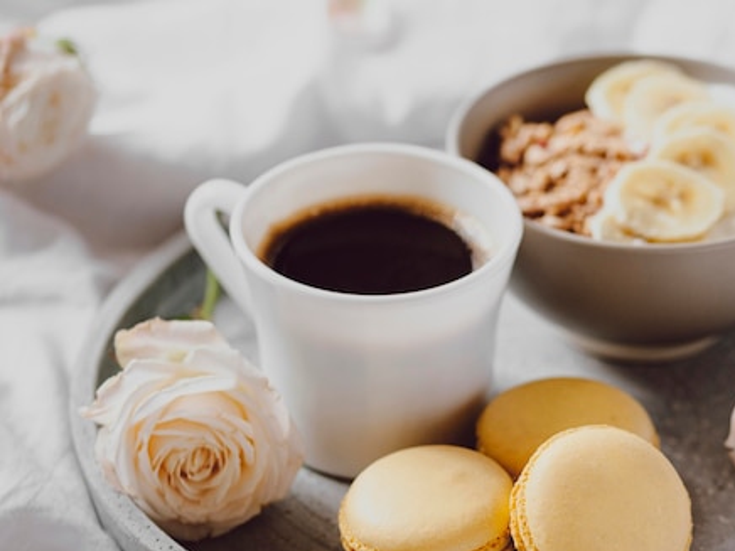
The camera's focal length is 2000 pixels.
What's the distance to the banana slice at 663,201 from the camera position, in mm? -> 603 millimeters
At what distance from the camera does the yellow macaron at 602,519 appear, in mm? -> 519 millimeters
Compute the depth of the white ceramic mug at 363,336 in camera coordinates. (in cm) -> 54.7 centimeters
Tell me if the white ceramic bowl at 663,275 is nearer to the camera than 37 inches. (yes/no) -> yes
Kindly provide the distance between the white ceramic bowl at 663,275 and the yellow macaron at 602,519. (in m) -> 0.098 meters
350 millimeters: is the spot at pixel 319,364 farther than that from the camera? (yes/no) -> yes
